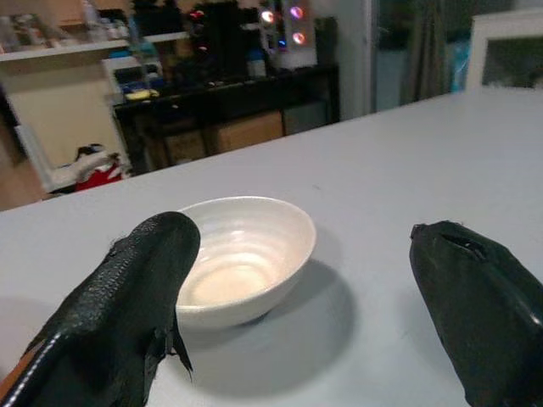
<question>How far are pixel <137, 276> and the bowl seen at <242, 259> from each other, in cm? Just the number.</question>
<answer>25.0</answer>
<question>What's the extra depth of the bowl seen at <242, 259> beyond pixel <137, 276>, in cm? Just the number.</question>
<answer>24.7</answer>
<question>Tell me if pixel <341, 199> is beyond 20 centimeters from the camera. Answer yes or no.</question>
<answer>yes</answer>
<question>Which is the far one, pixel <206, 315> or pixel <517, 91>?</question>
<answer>pixel <517, 91></answer>
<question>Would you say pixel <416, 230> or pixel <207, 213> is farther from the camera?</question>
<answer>pixel <207, 213></answer>
